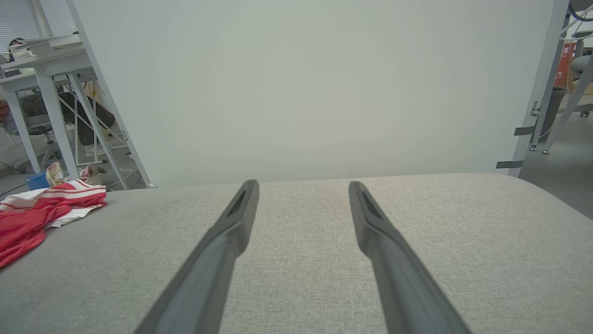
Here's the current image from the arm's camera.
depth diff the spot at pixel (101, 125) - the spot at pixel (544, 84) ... 160 cm
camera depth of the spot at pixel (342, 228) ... 32 cm
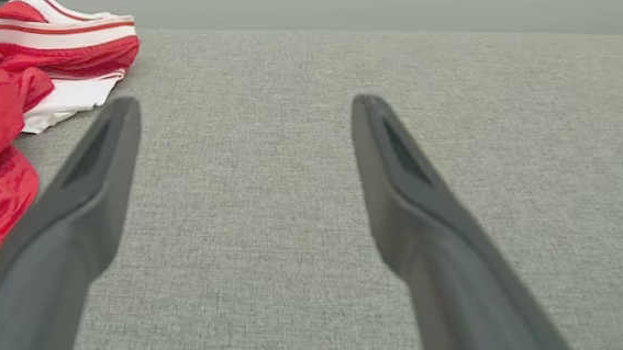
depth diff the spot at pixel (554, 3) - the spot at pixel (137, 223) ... 39 cm
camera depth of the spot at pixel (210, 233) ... 28 cm
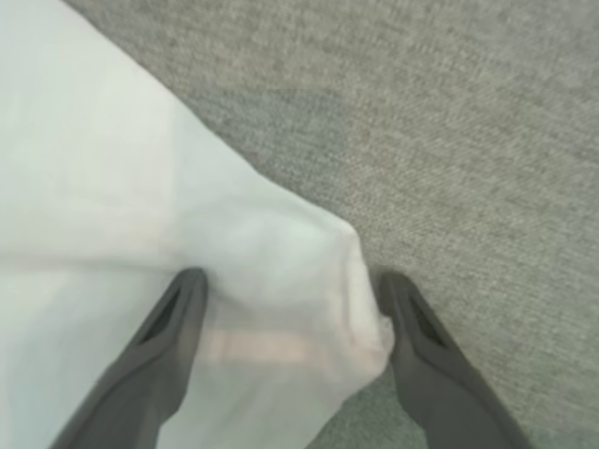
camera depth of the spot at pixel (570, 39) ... 9 cm
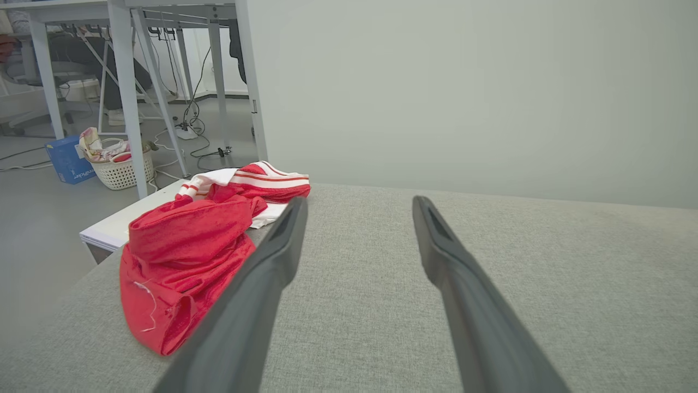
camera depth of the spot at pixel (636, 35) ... 47 cm
